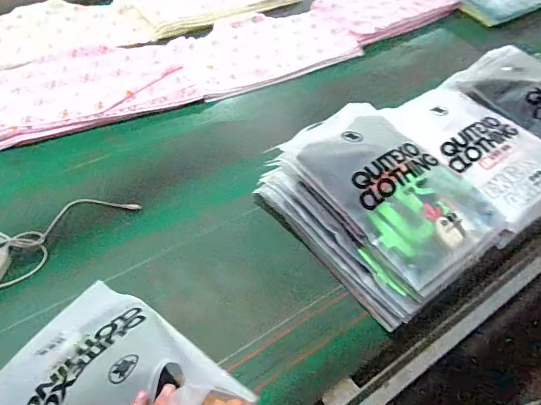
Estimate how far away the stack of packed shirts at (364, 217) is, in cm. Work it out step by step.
Edge pixels: (302, 129), (453, 281)
Actual size ≈ 38.0 cm
Size in pixels = √((453 − 302)² + (281 − 129)²) = 214 px
Focal length ≈ 400 px
Distance from the camera = focal length × actual size ÷ size in pixels = 400 × 38.0 ÷ 214 = 71.0 cm
